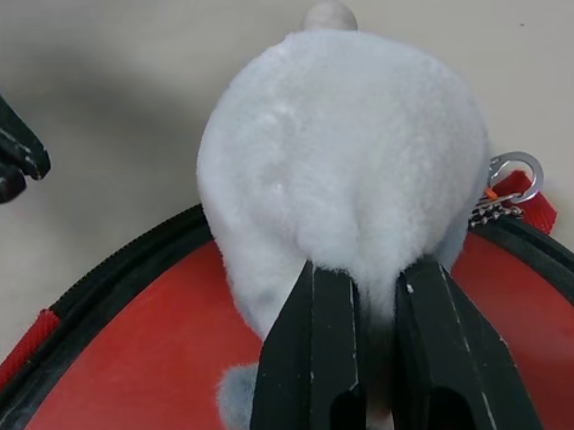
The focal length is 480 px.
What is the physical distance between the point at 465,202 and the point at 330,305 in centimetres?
3.4

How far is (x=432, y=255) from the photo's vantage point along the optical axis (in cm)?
8.0

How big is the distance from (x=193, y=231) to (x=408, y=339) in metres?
0.092

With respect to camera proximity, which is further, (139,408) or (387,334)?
(139,408)

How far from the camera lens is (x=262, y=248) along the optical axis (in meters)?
0.093

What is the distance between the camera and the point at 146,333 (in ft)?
0.413

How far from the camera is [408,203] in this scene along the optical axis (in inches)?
3.02

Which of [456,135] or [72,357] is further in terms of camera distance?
[72,357]

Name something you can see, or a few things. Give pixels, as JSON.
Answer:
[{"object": "metal ring", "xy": [516, 177]}]

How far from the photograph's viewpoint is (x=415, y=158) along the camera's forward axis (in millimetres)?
78

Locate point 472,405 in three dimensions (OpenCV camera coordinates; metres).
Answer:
(0.023, 0.024, 0.059)

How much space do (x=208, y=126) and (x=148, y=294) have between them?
0.178 feet

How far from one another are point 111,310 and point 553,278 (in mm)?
124

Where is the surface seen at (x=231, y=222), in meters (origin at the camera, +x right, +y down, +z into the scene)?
(-0.011, 0.002, 0.096)

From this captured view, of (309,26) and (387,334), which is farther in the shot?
(309,26)

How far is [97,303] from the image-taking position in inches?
5.15

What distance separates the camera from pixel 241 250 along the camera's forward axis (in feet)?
0.317

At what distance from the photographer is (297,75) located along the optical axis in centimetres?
9.0
